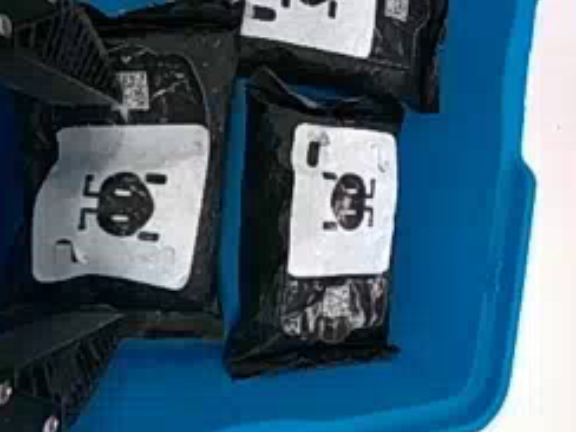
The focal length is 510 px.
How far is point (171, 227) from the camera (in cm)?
17.7
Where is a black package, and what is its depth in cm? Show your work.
Position in the image: (319, 178)
Edge pixels: (311, 366), (319, 100)
Apparent span = √((319 − 311)² + (366 − 100)²) = 266 px
True span ≈ 11.4 cm
Depth = focal length × true span ÷ apparent span = 510 × 11.4 ÷ 266 = 21.9 cm
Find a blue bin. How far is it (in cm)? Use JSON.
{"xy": [175, 423], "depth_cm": 18.1}
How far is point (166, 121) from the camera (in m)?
0.18
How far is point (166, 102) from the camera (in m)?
0.18
